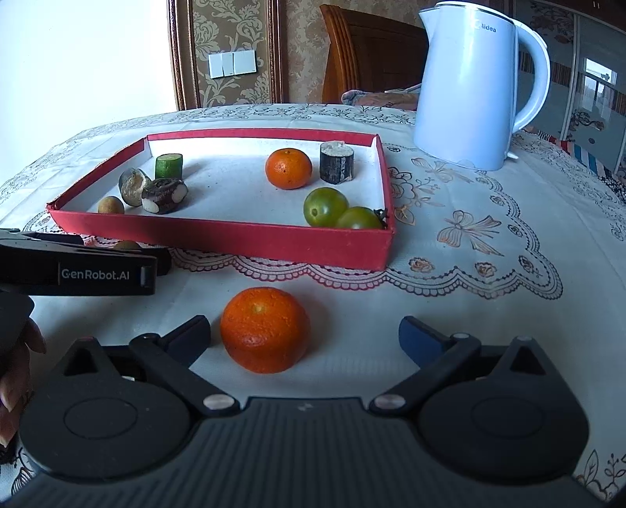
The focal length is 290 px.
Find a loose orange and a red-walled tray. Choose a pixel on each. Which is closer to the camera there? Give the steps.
Loose orange: at (265, 330), depth ≈ 12.0 cm
Red-walled tray: at (234, 238), depth ≈ 18.8 cm
Depths: 12.0 < 18.8
Closer: loose orange
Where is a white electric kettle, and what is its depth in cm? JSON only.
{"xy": [470, 86], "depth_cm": 28.8}
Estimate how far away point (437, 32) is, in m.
0.28
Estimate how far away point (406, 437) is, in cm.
4.4
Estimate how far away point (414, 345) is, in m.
0.11
